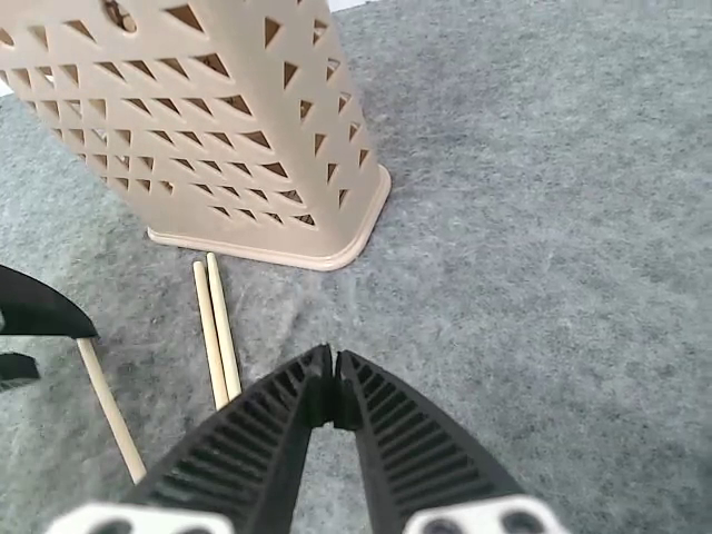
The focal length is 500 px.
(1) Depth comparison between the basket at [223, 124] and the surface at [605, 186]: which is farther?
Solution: the surface at [605, 186]
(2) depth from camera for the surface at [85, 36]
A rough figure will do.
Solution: 7 inches
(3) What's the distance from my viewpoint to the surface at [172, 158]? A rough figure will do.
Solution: 8 inches
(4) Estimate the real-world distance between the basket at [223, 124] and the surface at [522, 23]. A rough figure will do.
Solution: 9 inches
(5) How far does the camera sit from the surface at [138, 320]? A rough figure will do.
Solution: 10 inches
